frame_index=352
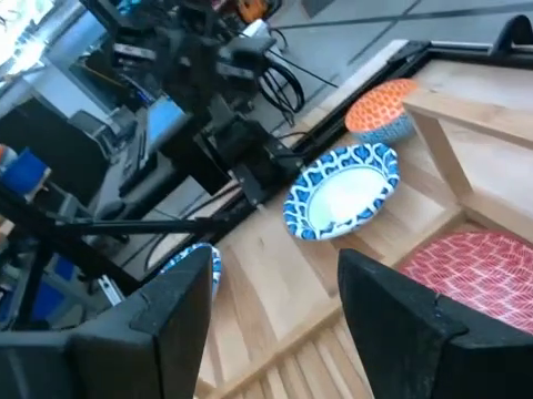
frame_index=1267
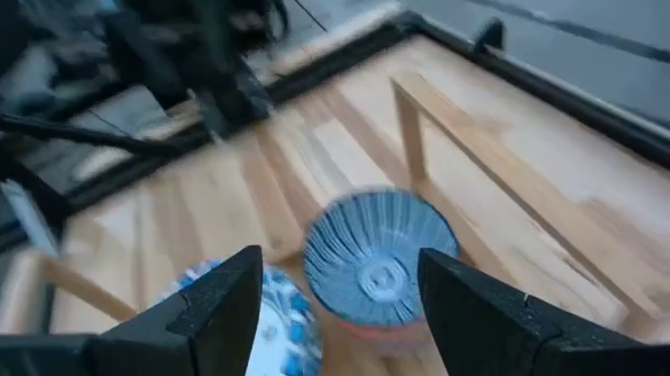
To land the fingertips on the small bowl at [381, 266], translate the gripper 6 centimeters to the right, 12 centimeters down and 21 centimeters forward.
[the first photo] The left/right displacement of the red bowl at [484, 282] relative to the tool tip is 18 centimeters to the right.
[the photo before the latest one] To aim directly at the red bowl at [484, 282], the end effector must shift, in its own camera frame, down.
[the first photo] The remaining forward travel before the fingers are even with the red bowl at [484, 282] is 15 centimeters.
